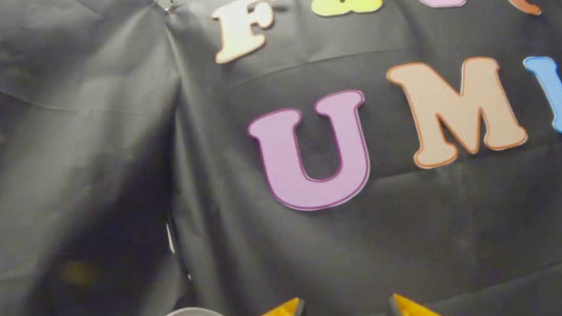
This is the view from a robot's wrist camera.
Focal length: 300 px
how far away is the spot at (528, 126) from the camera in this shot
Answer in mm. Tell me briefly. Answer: Seen from the camera, the spot at (528, 126) lies at a depth of 605 millimeters.
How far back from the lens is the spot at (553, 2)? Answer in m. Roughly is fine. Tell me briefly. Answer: Looking through the camera, the spot at (553, 2) is about 0.68 meters away.
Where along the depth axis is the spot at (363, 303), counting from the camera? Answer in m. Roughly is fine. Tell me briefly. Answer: The estimated depth of the spot at (363, 303) from the camera is 0.61 meters.
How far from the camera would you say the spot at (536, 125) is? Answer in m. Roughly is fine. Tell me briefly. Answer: From the lens, the spot at (536, 125) is about 0.60 meters away.
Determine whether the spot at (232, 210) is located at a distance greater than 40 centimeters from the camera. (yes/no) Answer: Yes
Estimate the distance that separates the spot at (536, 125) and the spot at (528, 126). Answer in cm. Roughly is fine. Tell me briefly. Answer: The Euclidean distance from the spot at (536, 125) to the spot at (528, 126) measures 3 centimeters.
